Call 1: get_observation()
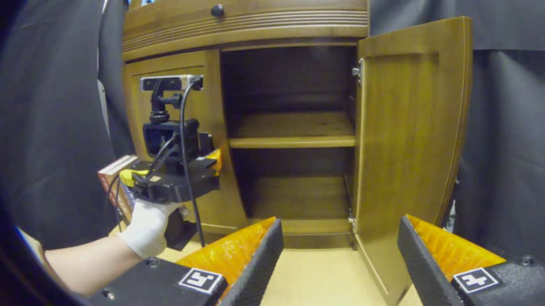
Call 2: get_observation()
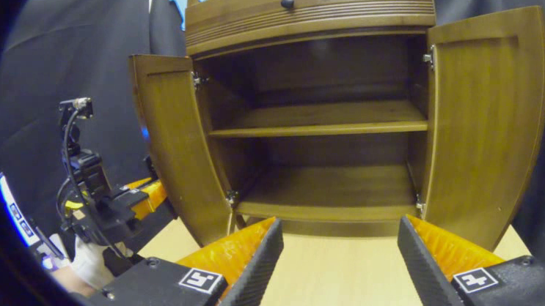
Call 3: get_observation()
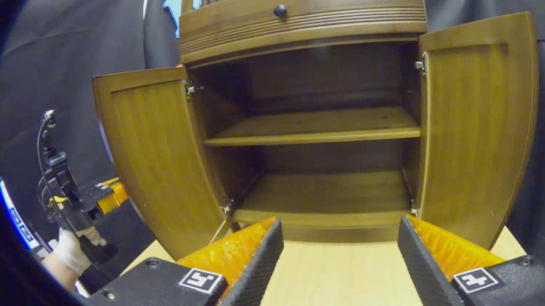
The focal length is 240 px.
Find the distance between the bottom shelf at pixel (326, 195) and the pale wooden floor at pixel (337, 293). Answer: 16.4 inches.
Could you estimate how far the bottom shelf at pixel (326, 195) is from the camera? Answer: 32.1 inches.
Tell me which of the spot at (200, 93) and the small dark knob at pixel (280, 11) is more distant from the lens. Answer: The spot at (200, 93).
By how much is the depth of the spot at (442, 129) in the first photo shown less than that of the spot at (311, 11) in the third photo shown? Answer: 8.6 inches.
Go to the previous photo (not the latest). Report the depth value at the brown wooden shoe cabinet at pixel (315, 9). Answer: 15.3 inches.
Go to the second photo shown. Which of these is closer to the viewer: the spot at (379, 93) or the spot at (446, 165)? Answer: The spot at (446, 165).
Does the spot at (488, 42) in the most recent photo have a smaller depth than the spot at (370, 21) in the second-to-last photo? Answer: Yes.
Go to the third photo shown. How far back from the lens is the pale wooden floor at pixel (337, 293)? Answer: 18.8 inches.
